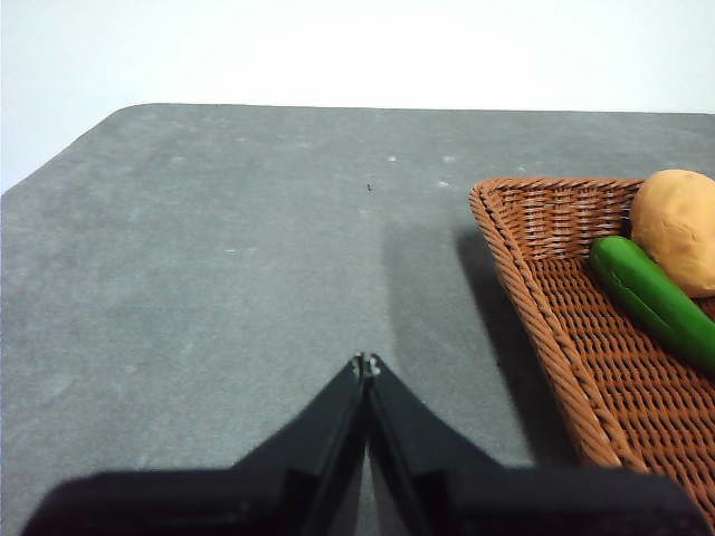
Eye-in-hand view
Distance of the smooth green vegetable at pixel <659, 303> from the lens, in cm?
29.6 cm from the camera.
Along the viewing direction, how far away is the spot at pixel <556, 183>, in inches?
The depth is 14.8 in.
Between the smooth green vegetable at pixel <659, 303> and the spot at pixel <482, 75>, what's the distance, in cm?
Roughly 52.2 cm in a straight line.
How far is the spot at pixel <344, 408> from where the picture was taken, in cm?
It's 9.9 cm away.
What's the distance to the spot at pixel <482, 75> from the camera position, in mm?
About 726 mm.
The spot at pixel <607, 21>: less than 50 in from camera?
Yes.
